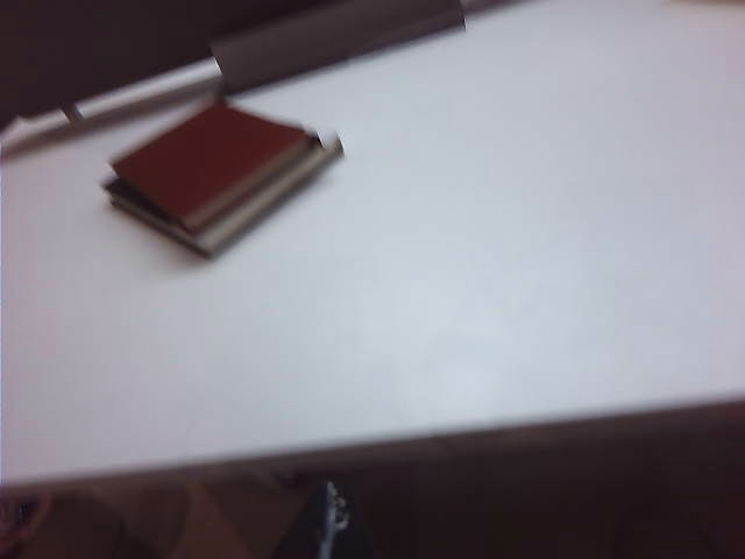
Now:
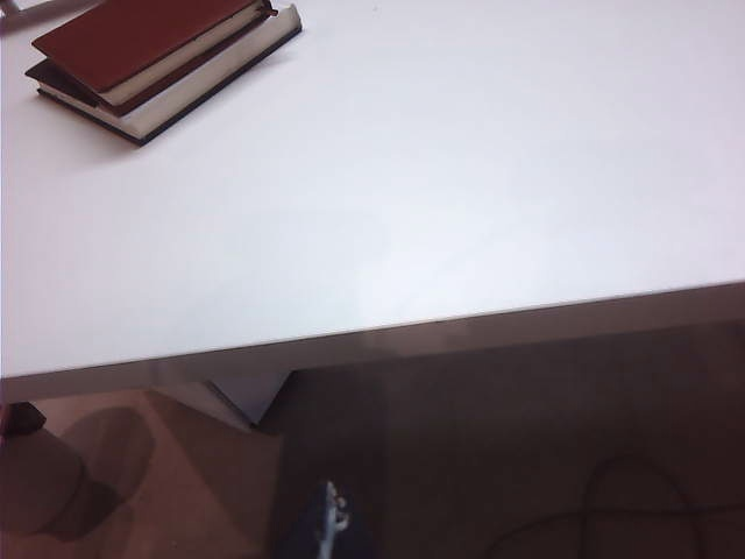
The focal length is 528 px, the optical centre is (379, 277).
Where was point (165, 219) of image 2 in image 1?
[238, 332]
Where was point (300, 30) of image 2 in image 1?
[342, 156]
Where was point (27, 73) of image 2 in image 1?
[102, 184]
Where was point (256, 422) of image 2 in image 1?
[292, 482]
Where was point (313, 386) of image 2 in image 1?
hidden
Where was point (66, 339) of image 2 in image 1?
[165, 442]
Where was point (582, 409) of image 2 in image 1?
[605, 467]
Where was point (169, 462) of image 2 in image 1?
[204, 520]
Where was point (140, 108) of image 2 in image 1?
[209, 228]
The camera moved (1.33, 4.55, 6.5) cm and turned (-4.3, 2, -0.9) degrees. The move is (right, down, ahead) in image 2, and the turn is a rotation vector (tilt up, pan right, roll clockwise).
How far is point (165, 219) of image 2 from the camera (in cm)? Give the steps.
Same point in image 1: (238, 332)
Lens distortion: small
Corrected for the turn = (238, 332) rotated by (4.3, -2, 0.9) degrees = (218, 290)
Shift in y = 290 - 219 = 71 px
Pixels from centre = 290 - 277 = 13 px
Depth = (focal length · move down - pixels from centre · move ahead) / shift = (528 · 4.55 - 13 · 6.5) / 71 = (2402.4 - 84.5) / 71 = 2317.9 / 71 = 32.6 cm
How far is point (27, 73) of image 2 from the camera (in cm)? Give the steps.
Same point in image 1: (102, 184)
Lens distortion: small
Corrected for the turn = (102, 184) rotated by (4.3, -2, 0.9) degrees = (75, 136)
Shift in y = 136 - 73 = 63 px
Pixels from centre = 136 - 277 = -141 px
Depth = (focal length · move down - pixels from centre · move ahead) / shift = (528 · 4.55 - (-141) · 6.5) / 63 = (2402.4 - (-916.5)) / 63 = 3318.9 / 63 = 52.7 cm
